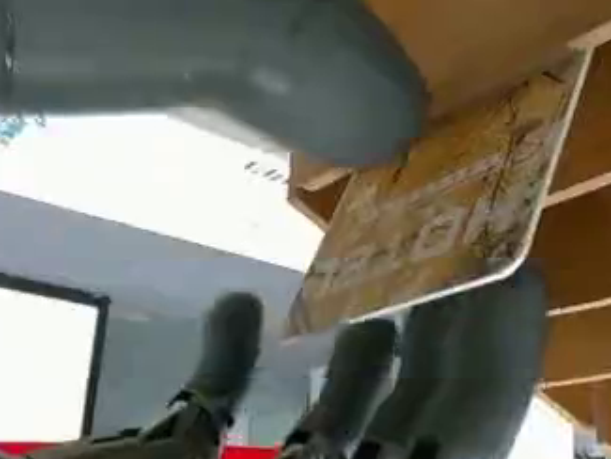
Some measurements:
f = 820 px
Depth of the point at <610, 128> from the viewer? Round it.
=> 13 cm.
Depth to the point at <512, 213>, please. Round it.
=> 10 cm.
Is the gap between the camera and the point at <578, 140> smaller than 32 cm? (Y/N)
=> Y.
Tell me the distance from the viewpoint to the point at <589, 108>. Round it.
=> 14 cm.
